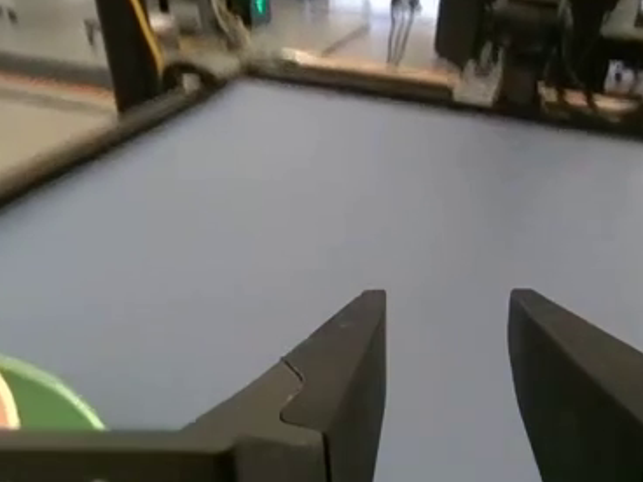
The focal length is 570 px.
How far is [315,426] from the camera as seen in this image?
6.0 cm

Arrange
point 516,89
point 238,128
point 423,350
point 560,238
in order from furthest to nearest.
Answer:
point 516,89
point 238,128
point 560,238
point 423,350

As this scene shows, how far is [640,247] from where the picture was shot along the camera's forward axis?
422 millimetres

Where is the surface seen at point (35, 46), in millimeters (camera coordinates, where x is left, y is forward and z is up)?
(1932, 4087, 1335)

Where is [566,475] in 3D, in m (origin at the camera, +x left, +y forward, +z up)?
(-0.035, 0.078, -0.034)

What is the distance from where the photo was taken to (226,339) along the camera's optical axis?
331 mm

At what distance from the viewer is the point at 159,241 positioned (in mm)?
423

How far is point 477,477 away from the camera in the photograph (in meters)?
0.248

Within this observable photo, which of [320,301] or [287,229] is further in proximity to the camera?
[287,229]

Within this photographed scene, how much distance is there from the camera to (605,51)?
0.974 metres

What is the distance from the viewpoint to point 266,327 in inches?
13.38

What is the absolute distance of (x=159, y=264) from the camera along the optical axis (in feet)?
1.304

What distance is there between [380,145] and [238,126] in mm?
156

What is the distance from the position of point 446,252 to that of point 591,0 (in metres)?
0.804

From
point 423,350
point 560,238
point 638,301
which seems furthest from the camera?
point 560,238

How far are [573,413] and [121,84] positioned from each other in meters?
1.634

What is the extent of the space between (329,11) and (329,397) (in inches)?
227.64

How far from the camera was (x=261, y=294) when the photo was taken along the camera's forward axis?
0.370 m

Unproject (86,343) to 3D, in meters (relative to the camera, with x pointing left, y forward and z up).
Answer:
(0.127, 0.329, -0.056)

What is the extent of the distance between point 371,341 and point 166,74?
0.725 metres

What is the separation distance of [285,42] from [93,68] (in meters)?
1.480

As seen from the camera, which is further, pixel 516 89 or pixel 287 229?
pixel 516 89
